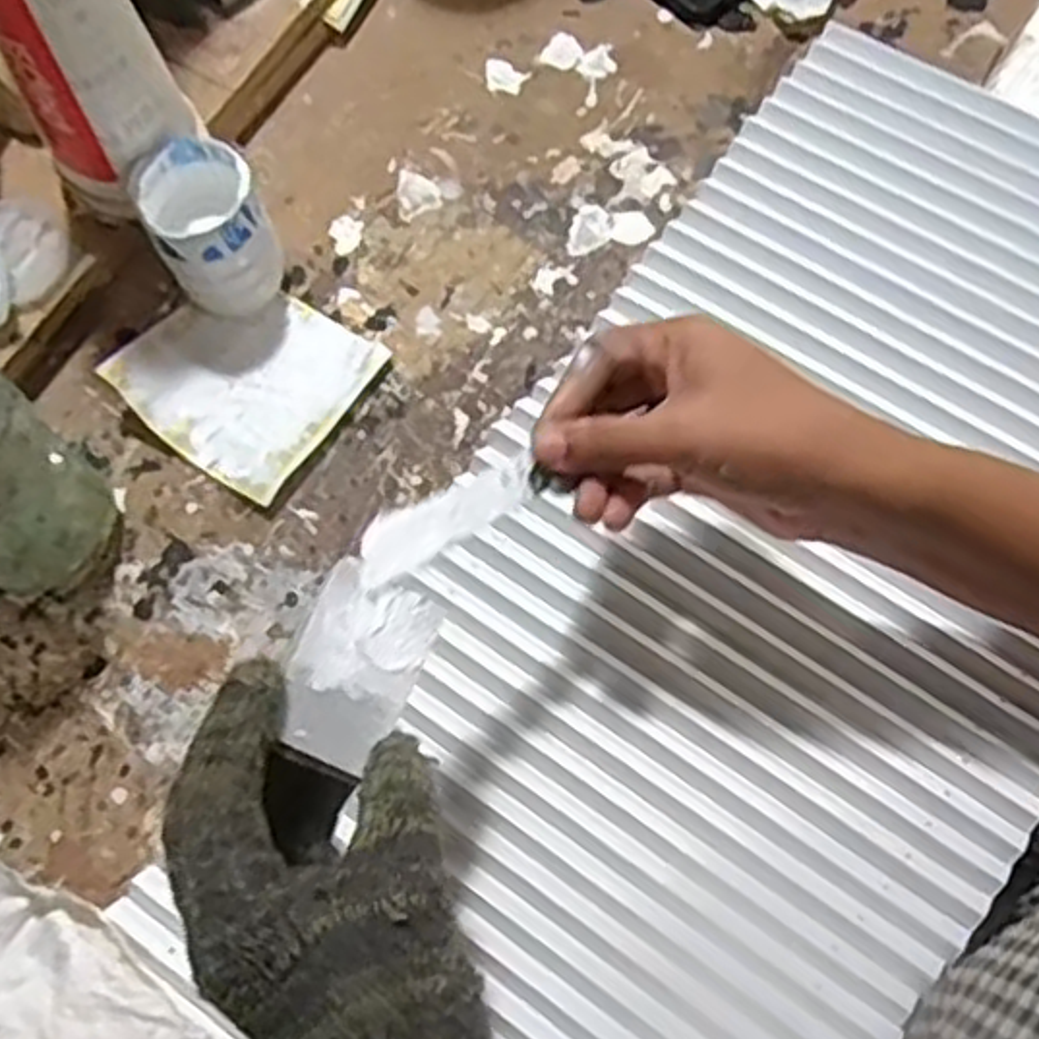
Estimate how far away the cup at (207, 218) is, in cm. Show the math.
Edge pixels: (175, 140), (246, 319)
True size ≈ 10.9 cm
Apparent size = √((246 - 175)² + (319 - 140)²) = 193 px
Focal length ≈ 1130 px
Distance = focal length · true size / apparent size = 1130 · 10.9 / 193 = 63.8 cm
